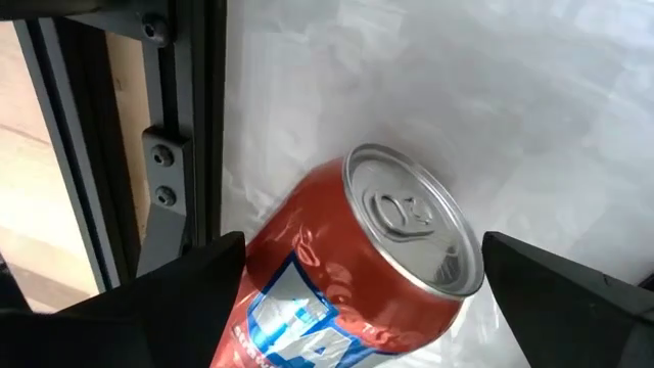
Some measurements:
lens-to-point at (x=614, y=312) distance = 0.061 metres
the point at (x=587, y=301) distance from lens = 0.066 metres
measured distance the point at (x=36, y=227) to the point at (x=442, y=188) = 0.279 metres
